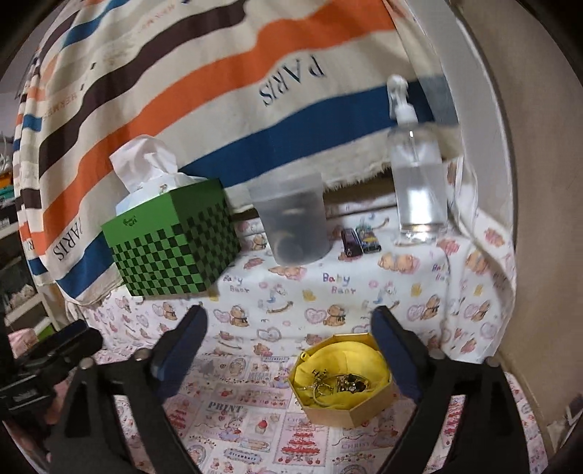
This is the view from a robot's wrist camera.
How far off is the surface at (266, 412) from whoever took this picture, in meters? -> 0.218
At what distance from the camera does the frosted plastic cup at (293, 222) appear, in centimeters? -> 25.8
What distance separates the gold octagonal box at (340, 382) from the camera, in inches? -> 8.8
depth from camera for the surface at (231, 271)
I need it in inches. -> 12.0
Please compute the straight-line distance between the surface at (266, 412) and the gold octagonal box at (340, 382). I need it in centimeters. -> 9.9
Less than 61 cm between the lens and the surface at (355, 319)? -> Yes
